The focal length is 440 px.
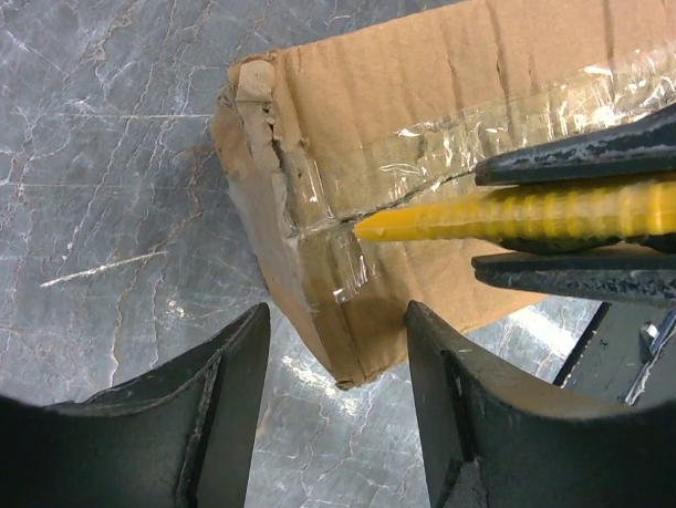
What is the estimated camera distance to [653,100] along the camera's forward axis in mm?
167

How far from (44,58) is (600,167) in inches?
10.61

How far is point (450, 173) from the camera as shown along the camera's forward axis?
145mm

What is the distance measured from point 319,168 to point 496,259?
65mm

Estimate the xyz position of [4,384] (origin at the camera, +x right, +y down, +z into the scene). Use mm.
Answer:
(-183, 72, 237)

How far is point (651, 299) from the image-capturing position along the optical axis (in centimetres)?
6.8

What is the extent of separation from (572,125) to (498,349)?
8.01 inches

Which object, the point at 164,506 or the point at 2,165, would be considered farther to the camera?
the point at 2,165

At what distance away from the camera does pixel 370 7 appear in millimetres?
274

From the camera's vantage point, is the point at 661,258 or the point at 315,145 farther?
the point at 315,145

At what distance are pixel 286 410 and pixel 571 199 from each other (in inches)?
9.70

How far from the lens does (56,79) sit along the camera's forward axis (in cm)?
23.2

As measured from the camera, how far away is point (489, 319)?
15.7 centimetres

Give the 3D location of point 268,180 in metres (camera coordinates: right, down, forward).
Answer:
(-0.021, -0.022, 0.134)

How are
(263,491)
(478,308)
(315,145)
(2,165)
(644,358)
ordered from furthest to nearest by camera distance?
(644,358), (263,491), (2,165), (478,308), (315,145)

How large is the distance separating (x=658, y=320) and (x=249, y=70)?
39.2 centimetres

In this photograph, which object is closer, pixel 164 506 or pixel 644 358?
pixel 164 506

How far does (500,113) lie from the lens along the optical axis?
0.488 ft

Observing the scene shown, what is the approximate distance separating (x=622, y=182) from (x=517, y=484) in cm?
5.0

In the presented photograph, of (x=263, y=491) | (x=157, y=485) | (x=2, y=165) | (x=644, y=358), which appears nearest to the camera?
(x=157, y=485)

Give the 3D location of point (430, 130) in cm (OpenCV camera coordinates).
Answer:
(3.0, -4.1, 14.2)

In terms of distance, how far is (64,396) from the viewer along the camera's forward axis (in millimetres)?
245

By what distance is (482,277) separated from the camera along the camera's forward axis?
91mm
